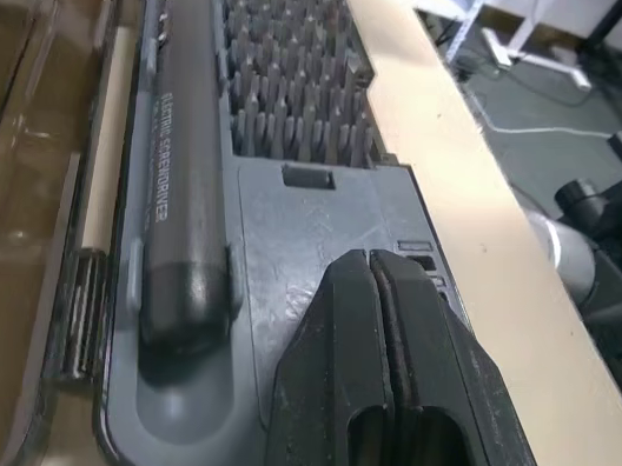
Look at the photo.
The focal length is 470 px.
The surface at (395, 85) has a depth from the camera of 0.198m.
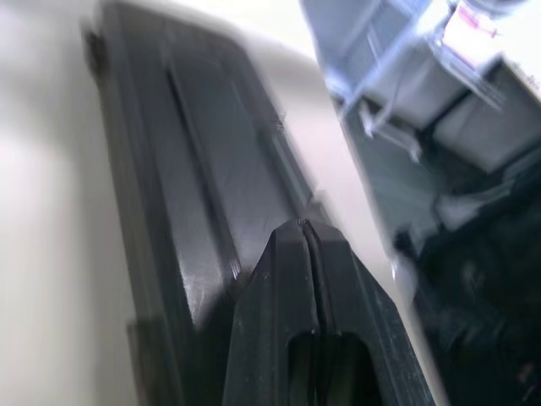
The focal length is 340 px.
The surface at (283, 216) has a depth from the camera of 0.128m.
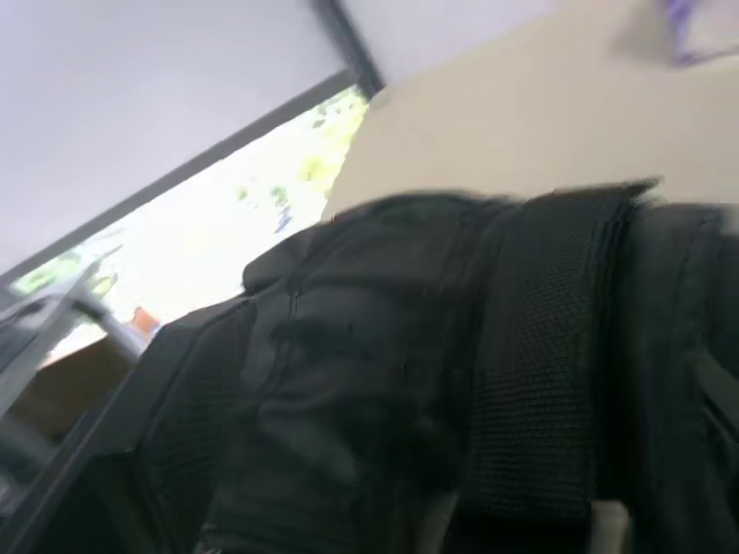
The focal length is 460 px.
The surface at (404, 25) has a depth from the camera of 0.696m.
